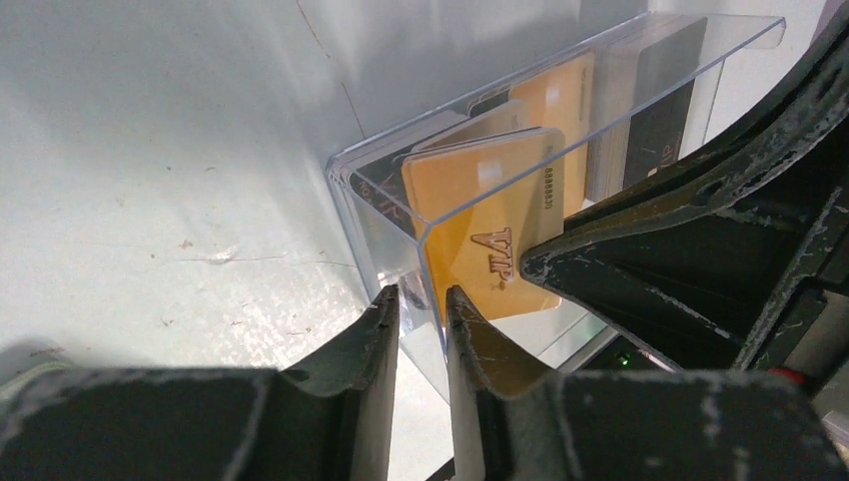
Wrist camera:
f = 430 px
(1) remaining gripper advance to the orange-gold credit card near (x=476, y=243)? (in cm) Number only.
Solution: 2.7
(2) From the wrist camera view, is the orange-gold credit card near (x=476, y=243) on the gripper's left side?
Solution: no
